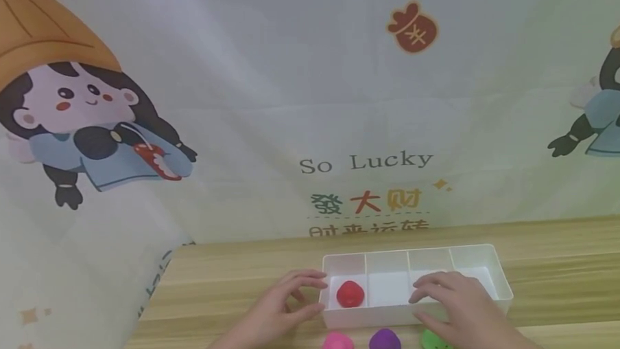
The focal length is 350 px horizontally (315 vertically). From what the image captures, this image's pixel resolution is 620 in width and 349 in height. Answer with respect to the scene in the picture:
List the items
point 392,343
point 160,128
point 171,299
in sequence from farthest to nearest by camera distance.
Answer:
point 171,299, point 160,128, point 392,343

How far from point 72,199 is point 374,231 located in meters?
0.519

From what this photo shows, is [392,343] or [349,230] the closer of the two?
[392,343]

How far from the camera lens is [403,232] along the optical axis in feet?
2.341

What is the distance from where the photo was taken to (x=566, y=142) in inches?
19.92

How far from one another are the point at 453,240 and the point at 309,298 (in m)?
0.293

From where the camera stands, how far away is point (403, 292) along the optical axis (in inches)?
21.03

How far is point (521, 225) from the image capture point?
641 millimetres

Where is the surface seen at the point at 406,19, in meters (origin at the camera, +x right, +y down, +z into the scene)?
(0.115, -0.202, 0.424)

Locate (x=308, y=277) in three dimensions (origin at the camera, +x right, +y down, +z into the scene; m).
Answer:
(-0.002, 0.179, 0.545)

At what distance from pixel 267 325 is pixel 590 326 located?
1.512ft

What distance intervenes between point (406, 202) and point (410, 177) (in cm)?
7.3

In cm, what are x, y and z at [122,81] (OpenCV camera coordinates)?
(-25.6, -14.2, 55.4)

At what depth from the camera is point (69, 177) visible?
24.51 inches

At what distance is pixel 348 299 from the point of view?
1.821 feet

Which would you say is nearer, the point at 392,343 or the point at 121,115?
the point at 392,343

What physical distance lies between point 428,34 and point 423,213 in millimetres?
360

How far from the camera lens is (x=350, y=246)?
0.699 m

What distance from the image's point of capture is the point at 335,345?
0.493 meters

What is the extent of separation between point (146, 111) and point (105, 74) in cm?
7.0

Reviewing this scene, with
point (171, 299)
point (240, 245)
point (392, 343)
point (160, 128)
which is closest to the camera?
point (392, 343)

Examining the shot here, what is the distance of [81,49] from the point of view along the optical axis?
540mm

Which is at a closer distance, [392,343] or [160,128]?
[392,343]
